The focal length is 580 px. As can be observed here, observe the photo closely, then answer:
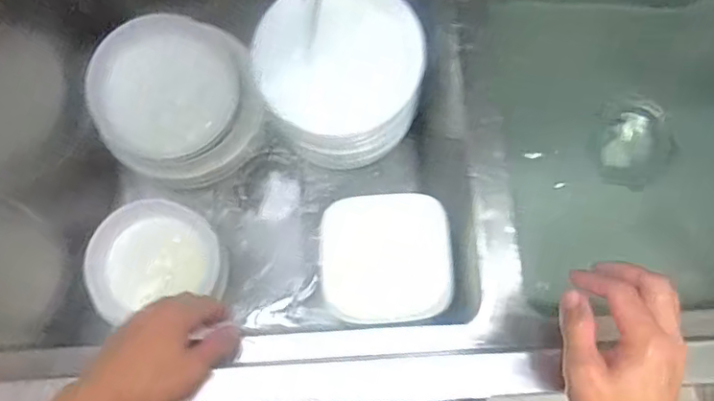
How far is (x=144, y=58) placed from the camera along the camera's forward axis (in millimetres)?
845

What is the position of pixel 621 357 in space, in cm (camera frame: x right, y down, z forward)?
(18.4, 10.9, 40.7)

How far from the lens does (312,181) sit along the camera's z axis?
946mm

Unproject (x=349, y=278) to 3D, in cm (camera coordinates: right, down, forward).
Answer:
(-0.9, 9.3, 68.9)

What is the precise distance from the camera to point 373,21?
2.464 ft

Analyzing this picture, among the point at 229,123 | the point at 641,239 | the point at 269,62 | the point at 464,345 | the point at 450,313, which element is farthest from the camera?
the point at 641,239

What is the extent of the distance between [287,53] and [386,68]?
0.133 m

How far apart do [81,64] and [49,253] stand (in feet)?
0.915

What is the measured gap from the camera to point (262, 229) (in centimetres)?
91.4

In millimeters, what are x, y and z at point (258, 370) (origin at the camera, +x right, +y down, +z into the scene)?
(-89, 154, 520)

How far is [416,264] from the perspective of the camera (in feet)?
2.237

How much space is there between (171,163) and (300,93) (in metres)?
0.256

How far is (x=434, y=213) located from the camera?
678mm

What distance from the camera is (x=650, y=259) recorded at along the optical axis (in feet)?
3.036

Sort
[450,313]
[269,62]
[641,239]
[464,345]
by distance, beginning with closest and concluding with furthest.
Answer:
[464,345]
[450,313]
[269,62]
[641,239]

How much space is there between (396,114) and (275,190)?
0.818 feet

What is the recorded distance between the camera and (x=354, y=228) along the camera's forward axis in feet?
2.256

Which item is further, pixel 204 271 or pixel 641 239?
pixel 641 239

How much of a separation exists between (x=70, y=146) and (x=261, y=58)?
315mm

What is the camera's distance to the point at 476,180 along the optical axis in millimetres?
590

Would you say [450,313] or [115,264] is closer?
[450,313]

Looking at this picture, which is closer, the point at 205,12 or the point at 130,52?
the point at 130,52

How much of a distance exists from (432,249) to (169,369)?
0.333 m
